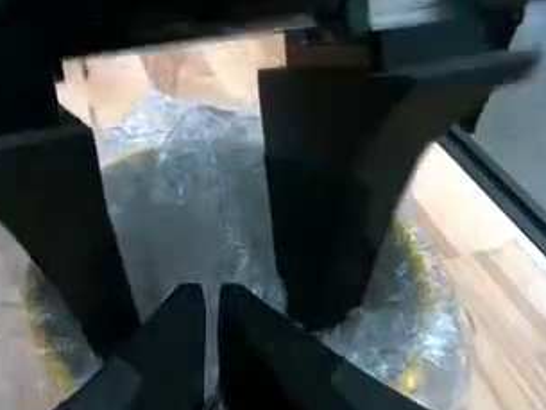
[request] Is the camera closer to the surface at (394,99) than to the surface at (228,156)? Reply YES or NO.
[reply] YES
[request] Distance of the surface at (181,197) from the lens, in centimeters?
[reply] 14.7 cm
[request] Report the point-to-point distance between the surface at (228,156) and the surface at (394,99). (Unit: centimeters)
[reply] 6.0 cm
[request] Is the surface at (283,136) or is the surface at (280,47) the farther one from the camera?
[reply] the surface at (280,47)
